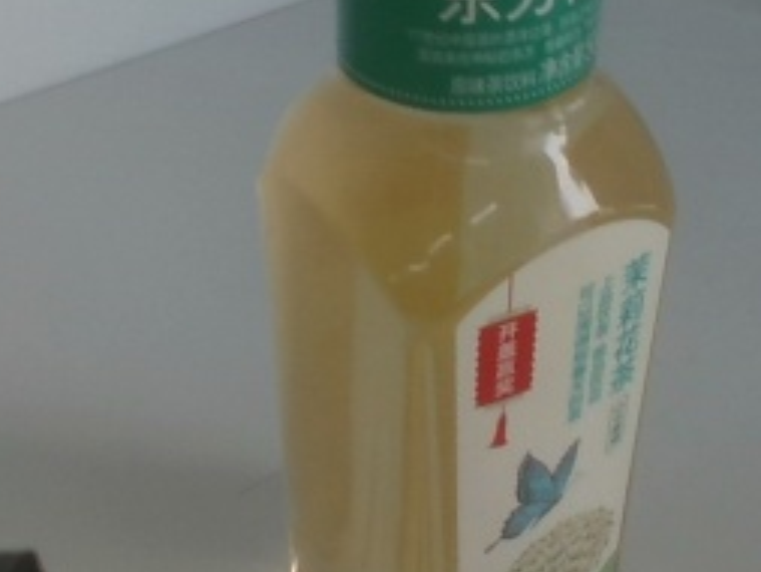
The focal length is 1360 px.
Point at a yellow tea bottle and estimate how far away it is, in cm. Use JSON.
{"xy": [464, 185], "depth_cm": 20.0}
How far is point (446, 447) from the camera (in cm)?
22.7
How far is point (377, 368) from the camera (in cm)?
22.1
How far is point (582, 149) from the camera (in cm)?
20.5
